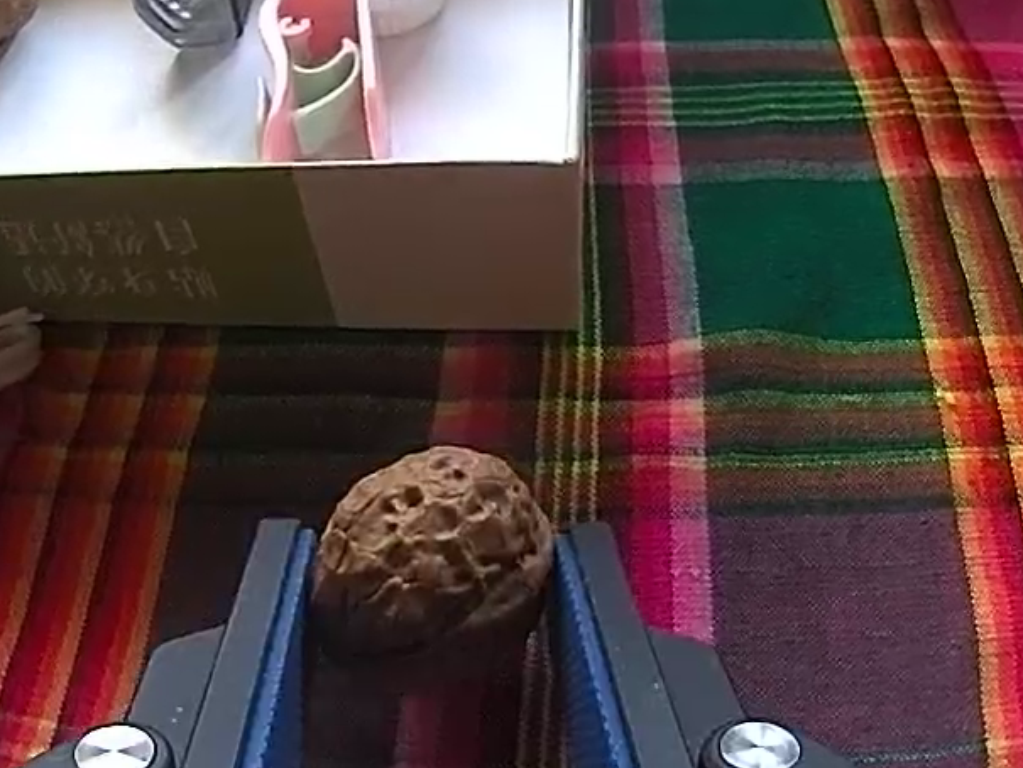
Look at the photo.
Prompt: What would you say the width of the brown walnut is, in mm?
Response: around 26 millimetres

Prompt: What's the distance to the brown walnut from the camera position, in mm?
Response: around 106 millimetres

